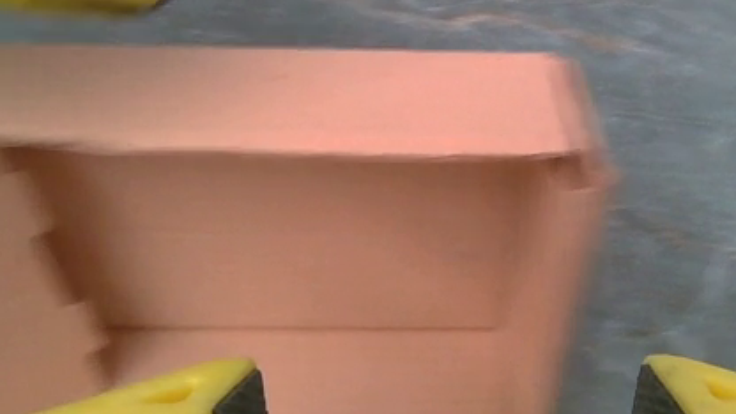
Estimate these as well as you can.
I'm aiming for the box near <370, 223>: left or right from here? left
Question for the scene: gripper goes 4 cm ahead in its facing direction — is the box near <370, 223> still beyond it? yes
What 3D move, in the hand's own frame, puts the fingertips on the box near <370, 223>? left 2.0 cm; down 3.0 cm; forward 8.4 cm
